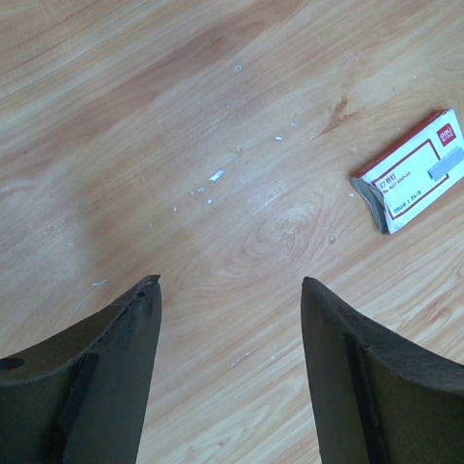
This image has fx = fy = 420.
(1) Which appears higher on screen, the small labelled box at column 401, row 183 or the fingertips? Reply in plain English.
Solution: The small labelled box at column 401, row 183 is higher in the 2D image.
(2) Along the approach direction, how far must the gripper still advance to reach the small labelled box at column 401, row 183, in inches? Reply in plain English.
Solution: Something like 3.4 inches.
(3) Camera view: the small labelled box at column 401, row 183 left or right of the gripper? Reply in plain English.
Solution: Hmm, right.
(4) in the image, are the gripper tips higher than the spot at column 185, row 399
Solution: Yes.
